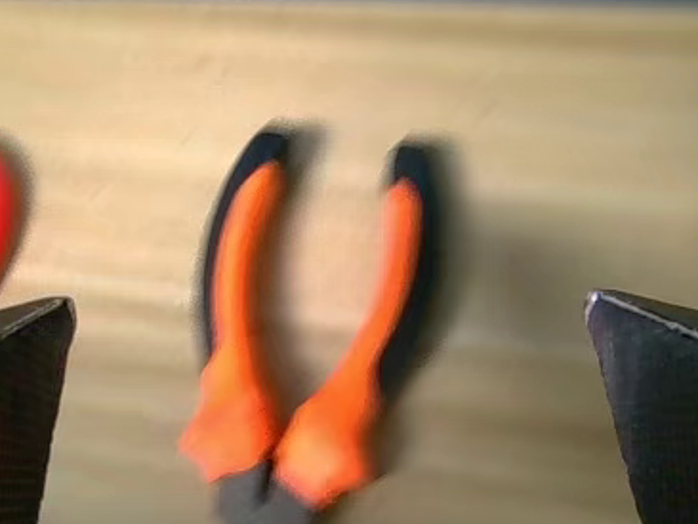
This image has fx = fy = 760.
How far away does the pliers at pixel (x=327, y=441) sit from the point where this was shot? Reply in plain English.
16.1cm or so.
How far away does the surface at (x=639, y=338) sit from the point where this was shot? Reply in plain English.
9.5cm or so.
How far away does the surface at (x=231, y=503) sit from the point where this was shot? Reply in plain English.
16.4cm or so.
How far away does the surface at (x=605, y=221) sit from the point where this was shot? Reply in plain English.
18.5cm or so.
